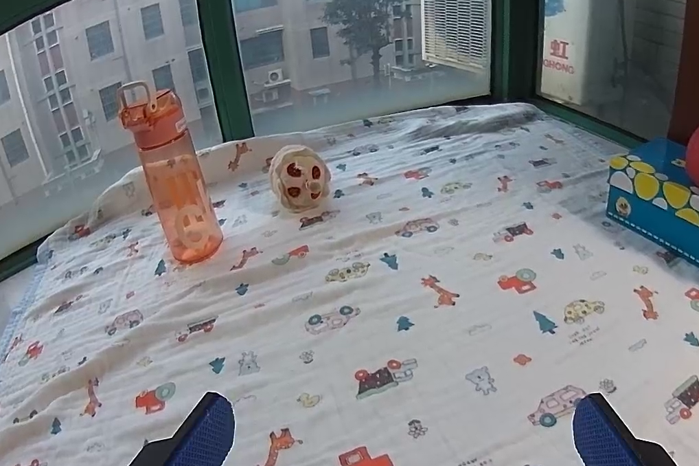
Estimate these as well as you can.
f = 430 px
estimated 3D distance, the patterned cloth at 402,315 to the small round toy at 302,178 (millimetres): 246
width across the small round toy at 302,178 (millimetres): 80
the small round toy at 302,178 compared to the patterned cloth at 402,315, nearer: patterned cloth
